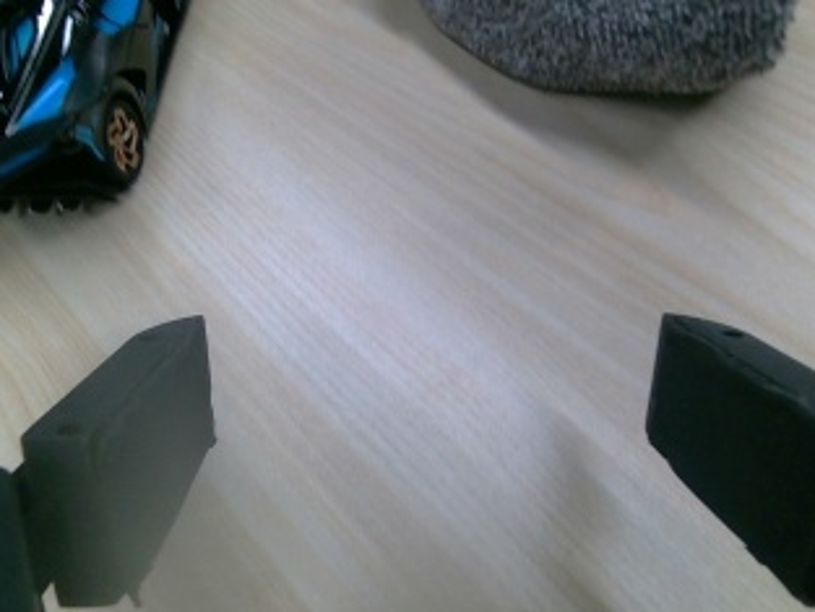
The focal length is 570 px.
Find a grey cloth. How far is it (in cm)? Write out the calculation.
Location: (623, 40)
Opposite edges: (464, 48), (782, 48)
Size in pixels = 782 - 464 = 318 px
Physical size ≈ 8.5 cm
Depth = focal length × physical size / size in pixels = 570 × 8.5 / 318 = 15.2 cm
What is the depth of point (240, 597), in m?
0.114
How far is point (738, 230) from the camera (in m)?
0.148
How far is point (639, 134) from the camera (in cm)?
16.3
